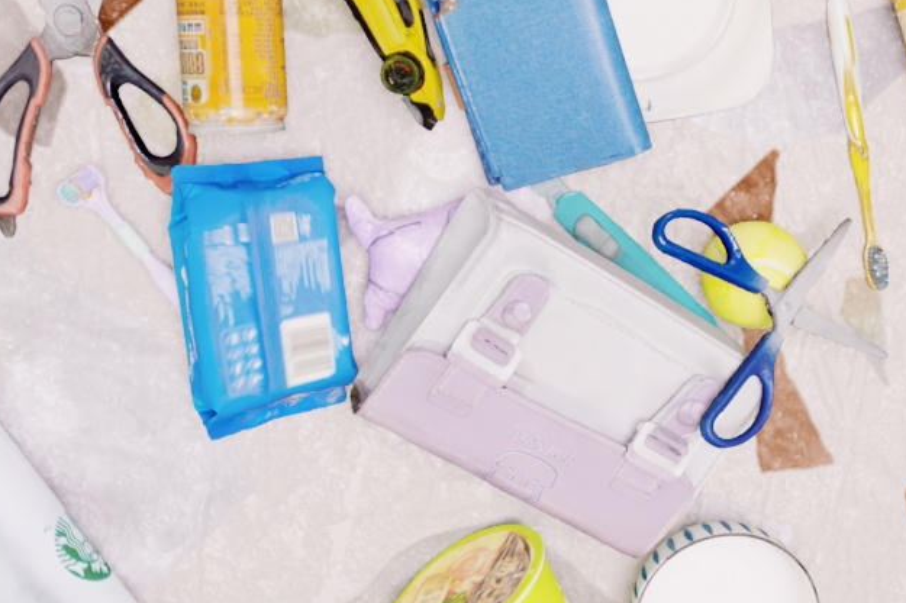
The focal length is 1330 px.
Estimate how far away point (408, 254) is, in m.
0.769
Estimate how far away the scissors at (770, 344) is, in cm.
75.1
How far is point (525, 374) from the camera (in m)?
0.708
